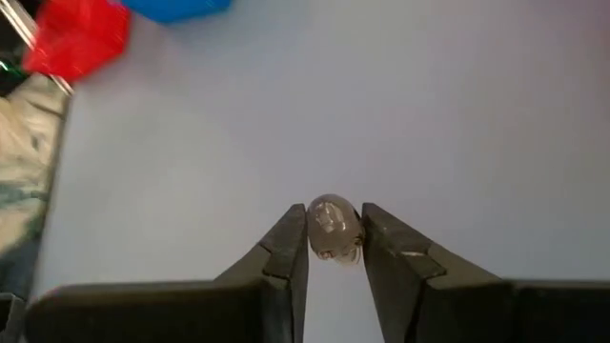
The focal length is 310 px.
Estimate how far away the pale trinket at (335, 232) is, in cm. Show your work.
Real size ≈ 2.0 cm
Endpoints: (335, 194), (335, 260)
Size in the image = 260 − 194 = 66 px
Depth = focal length × real size ÷ size in the image = 310 × 2.0 ÷ 66 = 9.4 cm
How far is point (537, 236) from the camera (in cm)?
14.1
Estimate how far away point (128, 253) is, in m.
0.290
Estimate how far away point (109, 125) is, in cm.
38.6
